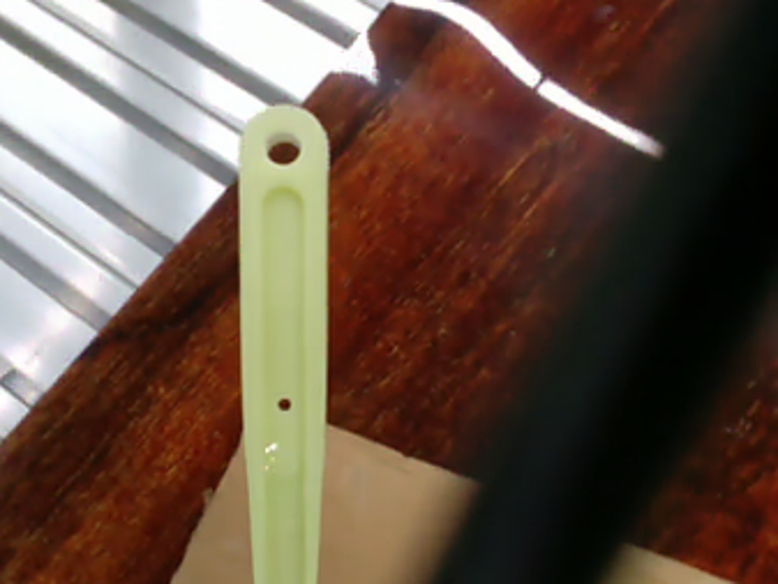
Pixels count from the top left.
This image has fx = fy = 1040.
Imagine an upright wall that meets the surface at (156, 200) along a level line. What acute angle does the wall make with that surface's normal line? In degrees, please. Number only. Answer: 0
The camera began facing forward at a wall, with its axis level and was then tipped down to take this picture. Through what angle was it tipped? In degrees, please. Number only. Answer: 65
